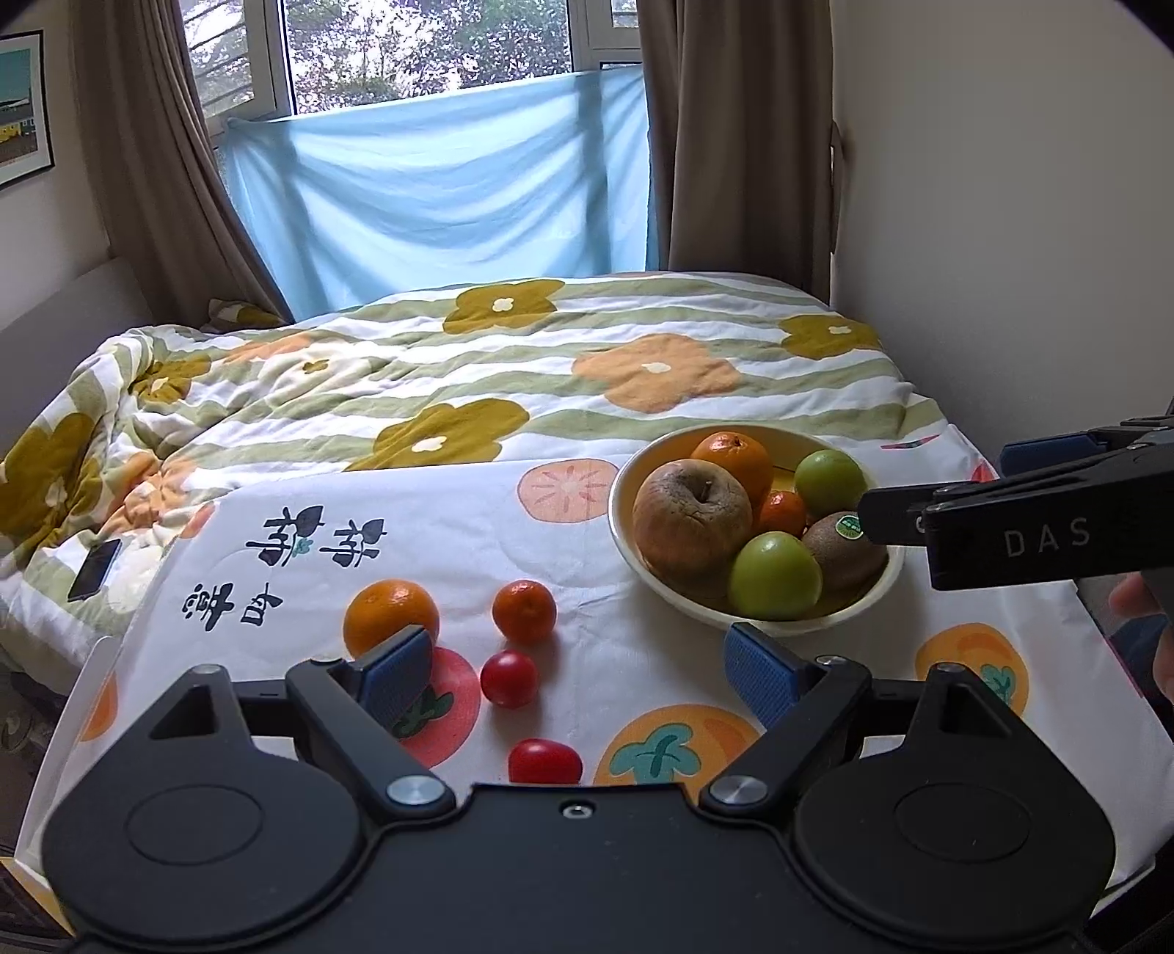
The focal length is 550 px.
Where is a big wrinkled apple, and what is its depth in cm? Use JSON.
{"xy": [690, 511], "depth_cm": 29.7}
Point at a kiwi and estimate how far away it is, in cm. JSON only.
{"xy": [845, 555], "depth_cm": 29.7}
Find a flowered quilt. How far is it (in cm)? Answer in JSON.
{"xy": [544, 369], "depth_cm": 95.0}
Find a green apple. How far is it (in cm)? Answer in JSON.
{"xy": [776, 577], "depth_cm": 27.5}
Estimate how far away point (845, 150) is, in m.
1.066
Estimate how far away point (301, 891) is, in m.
0.040
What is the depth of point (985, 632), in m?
0.282
